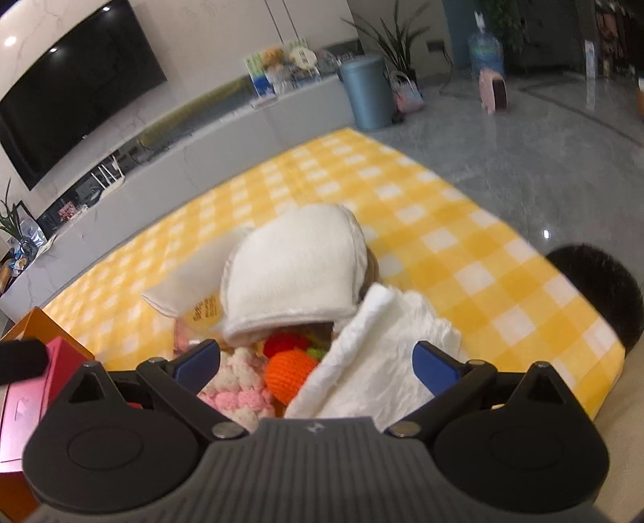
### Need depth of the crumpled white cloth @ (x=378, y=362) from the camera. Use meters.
Roughly 0.16 m.

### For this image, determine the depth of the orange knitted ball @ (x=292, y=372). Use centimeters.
Depth: 19 cm.

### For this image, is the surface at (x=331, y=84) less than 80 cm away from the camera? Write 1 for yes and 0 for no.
0

